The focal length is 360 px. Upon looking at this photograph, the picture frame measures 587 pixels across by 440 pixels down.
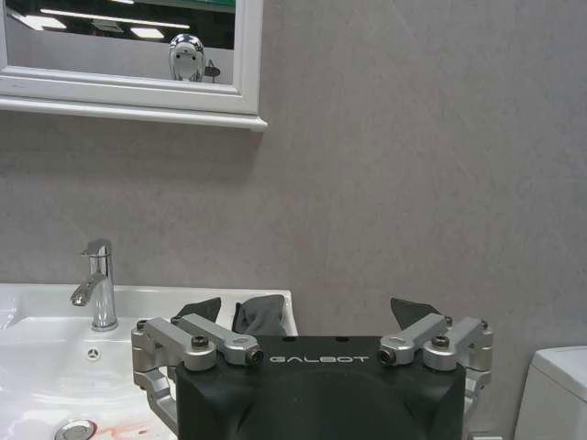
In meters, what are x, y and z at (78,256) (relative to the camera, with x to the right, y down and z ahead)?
(-0.452, 0.073, 0.752)

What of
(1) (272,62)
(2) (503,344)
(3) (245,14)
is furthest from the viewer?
(2) (503,344)

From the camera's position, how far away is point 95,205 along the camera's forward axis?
73.5 cm

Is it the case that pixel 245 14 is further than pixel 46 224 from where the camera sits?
No

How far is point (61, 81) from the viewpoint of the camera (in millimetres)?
586

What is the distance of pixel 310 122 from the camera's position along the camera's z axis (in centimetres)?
74.9

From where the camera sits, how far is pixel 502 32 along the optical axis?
740 mm

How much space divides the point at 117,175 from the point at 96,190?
54mm

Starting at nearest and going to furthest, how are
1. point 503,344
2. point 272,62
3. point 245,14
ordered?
point 245,14 < point 272,62 < point 503,344

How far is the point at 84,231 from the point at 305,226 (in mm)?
474

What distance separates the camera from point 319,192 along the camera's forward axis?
78.1 cm

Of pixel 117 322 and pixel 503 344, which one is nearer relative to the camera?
pixel 117 322

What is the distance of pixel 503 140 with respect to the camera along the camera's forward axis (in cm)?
79.0

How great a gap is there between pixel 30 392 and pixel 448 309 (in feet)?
2.95

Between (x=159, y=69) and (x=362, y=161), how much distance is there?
0.45 meters

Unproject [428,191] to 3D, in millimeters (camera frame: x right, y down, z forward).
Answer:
(318, -71, 801)

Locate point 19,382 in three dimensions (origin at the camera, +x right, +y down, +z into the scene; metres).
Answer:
(-0.489, 0.292, 0.632)

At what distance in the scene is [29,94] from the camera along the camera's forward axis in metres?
0.59

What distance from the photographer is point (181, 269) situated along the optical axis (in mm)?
786

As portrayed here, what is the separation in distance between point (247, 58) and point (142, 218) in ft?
1.29

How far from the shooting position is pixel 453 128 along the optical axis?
77.6cm

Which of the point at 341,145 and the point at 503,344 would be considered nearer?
the point at 341,145

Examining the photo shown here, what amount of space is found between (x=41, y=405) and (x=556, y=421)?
1.11m
